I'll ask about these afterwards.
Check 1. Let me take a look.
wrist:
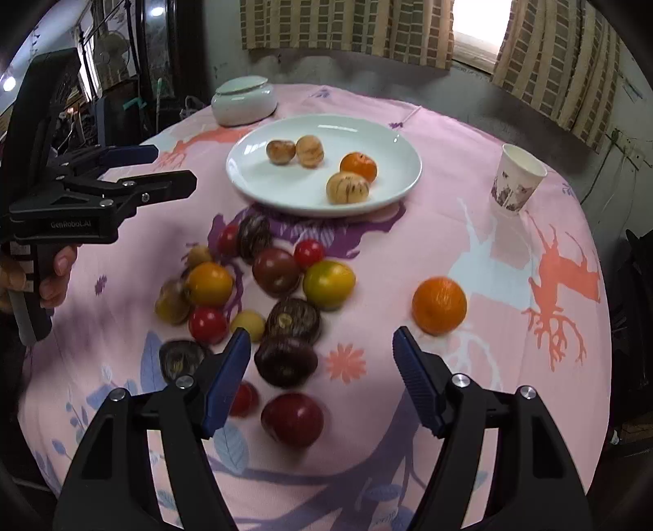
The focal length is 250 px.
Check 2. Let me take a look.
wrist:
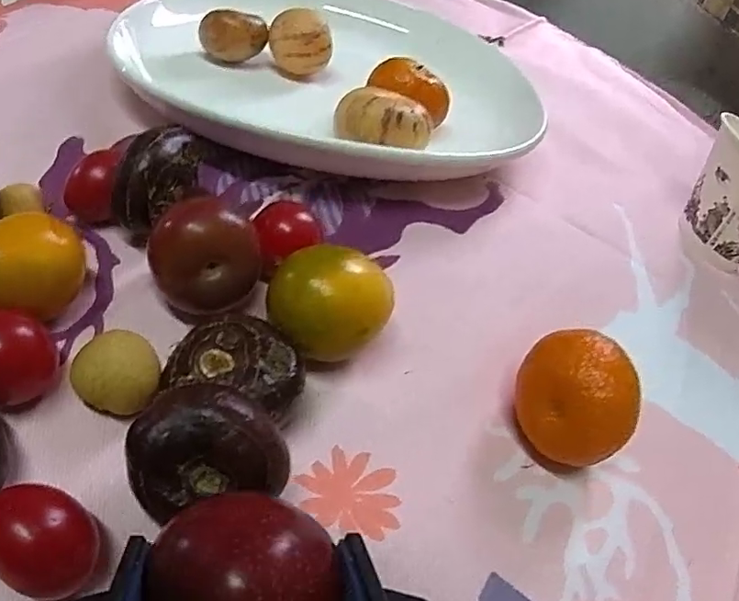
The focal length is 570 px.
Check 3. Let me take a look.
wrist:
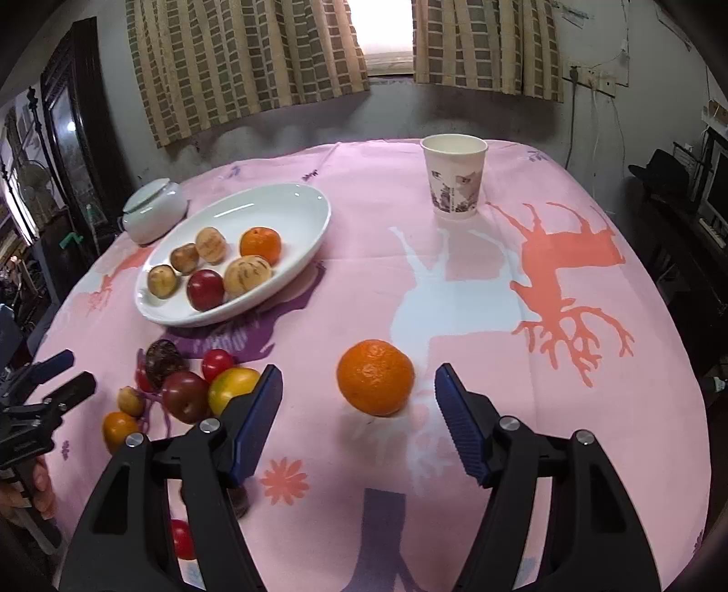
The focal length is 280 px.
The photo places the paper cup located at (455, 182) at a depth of 26 centimeters.
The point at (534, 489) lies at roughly 5 centimeters from the camera.
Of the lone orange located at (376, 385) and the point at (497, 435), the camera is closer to the point at (497, 435).
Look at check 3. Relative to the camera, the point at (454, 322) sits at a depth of 20 centimeters.
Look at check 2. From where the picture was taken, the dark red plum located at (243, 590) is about 8 centimeters away.
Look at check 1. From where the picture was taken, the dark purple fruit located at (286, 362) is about 16 centimeters away.
